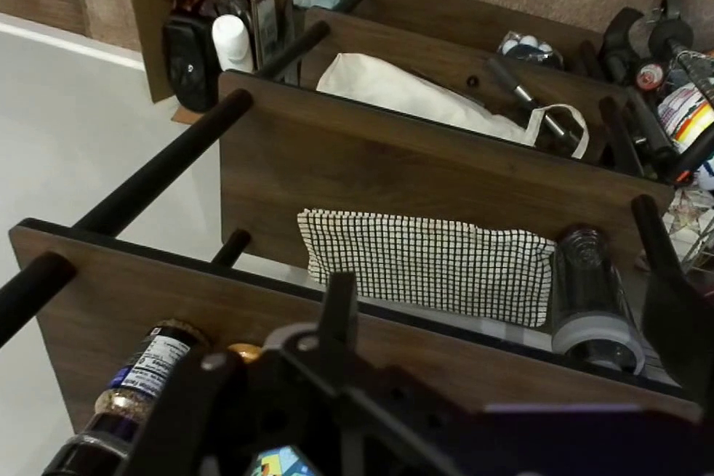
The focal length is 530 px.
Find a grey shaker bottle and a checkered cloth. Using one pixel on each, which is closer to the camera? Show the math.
Grey shaker bottle: at (583, 299), depth ≈ 66.0 cm
Checkered cloth: at (430, 262), depth ≈ 82.2 cm
Compare the depths: 66.0 < 82.2
Answer: grey shaker bottle
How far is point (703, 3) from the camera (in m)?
1.300
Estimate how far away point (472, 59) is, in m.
1.049
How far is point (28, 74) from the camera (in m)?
1.436
